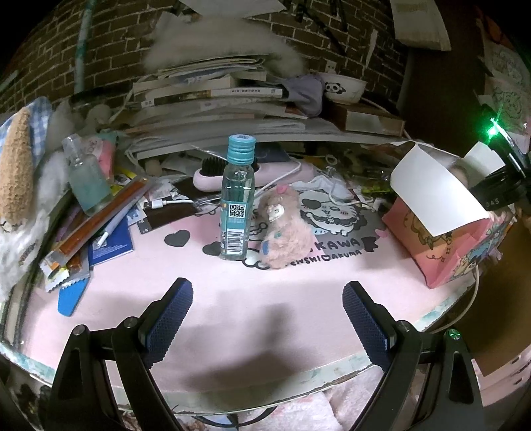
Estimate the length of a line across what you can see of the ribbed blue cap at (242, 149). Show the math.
Actual span ≈ 1.9 cm
Edge pixels: (228, 148), (254, 151)
Span in the image = √((254 − 228)² + (151 − 148)²) = 26 px
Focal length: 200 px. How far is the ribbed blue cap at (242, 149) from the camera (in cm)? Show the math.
Distance from the camera = focal length × actual span ÷ span in the image = 200 × 1.9 ÷ 26 = 14.6 cm
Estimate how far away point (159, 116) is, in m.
0.273
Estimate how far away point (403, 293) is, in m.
0.189
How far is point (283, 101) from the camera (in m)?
0.348
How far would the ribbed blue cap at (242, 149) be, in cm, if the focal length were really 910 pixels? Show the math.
Distance from the camera = focal length × actual span ÷ span in the image = 910 × 1.9 ÷ 26 = 66.5 cm
